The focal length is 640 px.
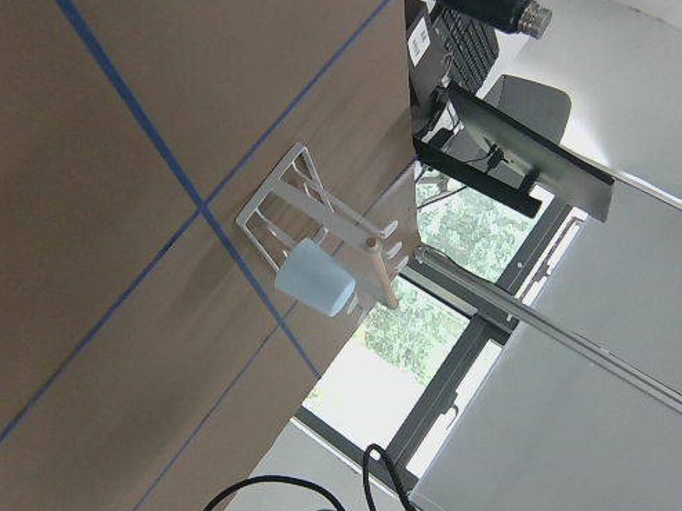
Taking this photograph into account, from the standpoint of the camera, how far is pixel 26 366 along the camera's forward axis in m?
0.63

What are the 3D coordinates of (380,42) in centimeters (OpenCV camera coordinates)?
(5.4, -29.3, 88.6)

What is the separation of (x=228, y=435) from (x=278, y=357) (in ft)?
0.52

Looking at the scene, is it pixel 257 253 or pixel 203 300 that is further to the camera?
pixel 257 253

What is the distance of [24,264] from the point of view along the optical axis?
0.56m

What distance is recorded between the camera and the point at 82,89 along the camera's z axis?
0.52 m

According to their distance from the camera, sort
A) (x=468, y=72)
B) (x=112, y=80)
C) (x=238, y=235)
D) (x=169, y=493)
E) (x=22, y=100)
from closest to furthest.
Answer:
1. (x=22, y=100)
2. (x=112, y=80)
3. (x=238, y=235)
4. (x=169, y=493)
5. (x=468, y=72)

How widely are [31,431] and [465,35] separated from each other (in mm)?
997

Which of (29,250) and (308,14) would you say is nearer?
(29,250)

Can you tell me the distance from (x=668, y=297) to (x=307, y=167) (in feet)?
7.57

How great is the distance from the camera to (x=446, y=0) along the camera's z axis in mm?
1090

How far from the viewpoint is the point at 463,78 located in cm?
136.9

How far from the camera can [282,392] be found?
124.0 centimetres

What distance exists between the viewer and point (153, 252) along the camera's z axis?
701mm

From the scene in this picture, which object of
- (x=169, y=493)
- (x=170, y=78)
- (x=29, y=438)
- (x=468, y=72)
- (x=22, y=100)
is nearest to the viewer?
(x=22, y=100)

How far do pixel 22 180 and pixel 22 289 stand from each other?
0.357ft

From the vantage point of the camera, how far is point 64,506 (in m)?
0.80

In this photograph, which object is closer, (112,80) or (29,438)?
(112,80)

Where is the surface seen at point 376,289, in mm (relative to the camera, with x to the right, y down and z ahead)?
(47, 45, 852)

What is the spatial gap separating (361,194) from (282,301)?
0.23m

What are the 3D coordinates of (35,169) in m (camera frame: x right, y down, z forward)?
(-0.244, -0.069, 0.524)

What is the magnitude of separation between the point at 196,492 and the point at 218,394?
240 mm

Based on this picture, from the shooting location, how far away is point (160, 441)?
3.046 feet
